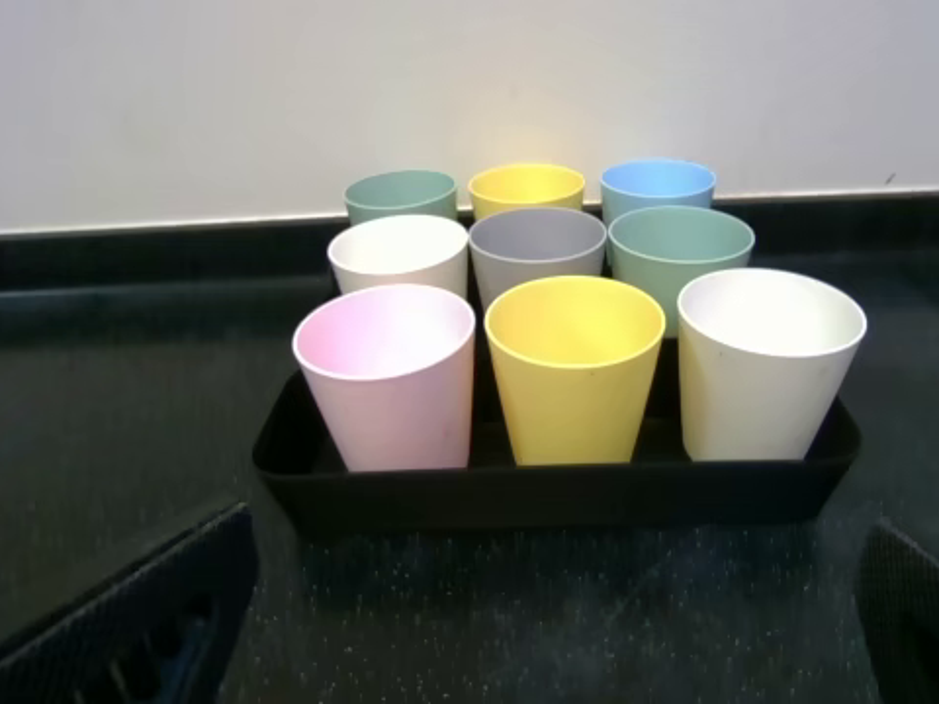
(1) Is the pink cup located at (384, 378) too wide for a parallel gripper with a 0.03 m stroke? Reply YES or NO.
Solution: YES
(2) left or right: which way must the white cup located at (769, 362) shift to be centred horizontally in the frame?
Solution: left
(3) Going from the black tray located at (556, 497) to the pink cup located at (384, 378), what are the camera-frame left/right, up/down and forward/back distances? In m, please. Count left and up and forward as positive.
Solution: 0.066, 0.052, -0.032
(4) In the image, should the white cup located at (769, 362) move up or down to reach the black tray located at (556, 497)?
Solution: down
